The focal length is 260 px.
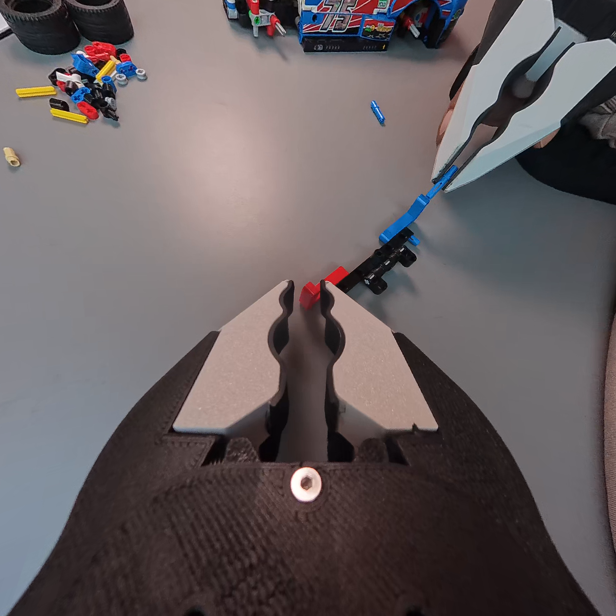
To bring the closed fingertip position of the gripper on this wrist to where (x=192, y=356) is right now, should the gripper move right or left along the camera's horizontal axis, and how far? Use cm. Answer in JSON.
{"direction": "left", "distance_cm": 3.8}

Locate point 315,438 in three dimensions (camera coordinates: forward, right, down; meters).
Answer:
(0.142, 0.004, 0.072)

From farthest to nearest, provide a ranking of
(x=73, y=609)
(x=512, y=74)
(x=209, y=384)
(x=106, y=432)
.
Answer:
(x=512, y=74) > (x=106, y=432) > (x=209, y=384) > (x=73, y=609)

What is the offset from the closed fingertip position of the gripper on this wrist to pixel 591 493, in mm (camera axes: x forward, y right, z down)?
(1, 168, 125)

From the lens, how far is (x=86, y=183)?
175 mm

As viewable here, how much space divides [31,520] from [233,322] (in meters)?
0.128

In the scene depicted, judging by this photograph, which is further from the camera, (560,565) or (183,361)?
(183,361)

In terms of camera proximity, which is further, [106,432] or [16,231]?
[16,231]

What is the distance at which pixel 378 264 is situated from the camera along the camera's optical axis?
17.4cm

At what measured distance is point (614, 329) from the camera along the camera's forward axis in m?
0.194

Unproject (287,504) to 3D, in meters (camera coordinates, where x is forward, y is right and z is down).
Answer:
(0.047, -0.004, 0.036)

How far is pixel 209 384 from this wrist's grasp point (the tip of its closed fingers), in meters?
0.090

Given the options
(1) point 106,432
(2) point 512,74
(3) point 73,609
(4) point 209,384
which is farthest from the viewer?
(2) point 512,74

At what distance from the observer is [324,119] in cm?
23.4

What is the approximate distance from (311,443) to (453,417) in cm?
9.5

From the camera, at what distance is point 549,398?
0.171 metres

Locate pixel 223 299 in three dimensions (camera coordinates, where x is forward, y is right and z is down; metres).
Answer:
(0.162, -0.053, -0.005)

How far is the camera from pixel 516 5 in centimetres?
14.6

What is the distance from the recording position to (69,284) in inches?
5.95

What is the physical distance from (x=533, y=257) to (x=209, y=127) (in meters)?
0.284

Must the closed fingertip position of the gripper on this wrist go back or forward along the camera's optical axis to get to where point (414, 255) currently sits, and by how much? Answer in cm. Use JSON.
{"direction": "forward", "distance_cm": 2.6}

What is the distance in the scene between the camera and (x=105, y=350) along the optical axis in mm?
142

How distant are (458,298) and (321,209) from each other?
122mm

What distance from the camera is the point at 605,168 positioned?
236 mm

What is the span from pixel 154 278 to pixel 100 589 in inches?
5.91

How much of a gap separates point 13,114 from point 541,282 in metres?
0.413

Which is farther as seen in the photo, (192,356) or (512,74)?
(512,74)
